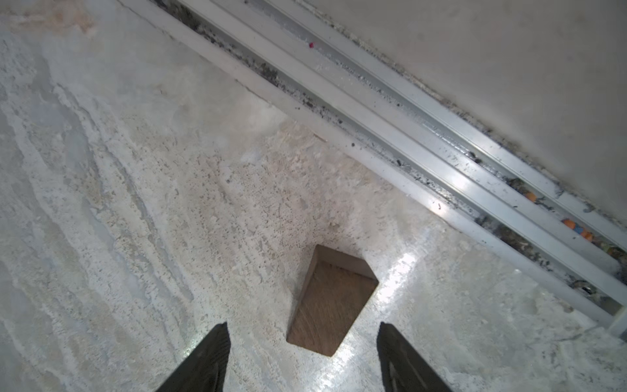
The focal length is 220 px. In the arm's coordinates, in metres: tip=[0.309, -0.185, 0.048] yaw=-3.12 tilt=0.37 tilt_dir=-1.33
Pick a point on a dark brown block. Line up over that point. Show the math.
Dark brown block: at (334, 298)
Spot straight below the gripper: (303, 309)
Error right in the picture ≈ 0.016 m
Error up in the picture ≈ 0.009 m
Picture right, in the arm's axes = (cos(yaw), sin(yaw)) = (cos(-3.12), sin(-3.12)) = (-1.000, -0.022)
Picture up, in the arm's axes = (-sin(yaw), cos(yaw)) = (0.022, -1.000)
Move = error right · picture right + error up · picture up = 0.016 · (-1.000, -0.022) + 0.009 · (0.022, -1.000) = (-0.016, -0.009) m
Target = tip + move = (0.309, -0.185) + (-0.016, -0.009) = (0.293, -0.194) m
Distance to move = √((-0.016)² + (-0.009)²) = 0.018 m
Lined up before the move (within 0.02 m)? 0.018 < 0.02, so yes
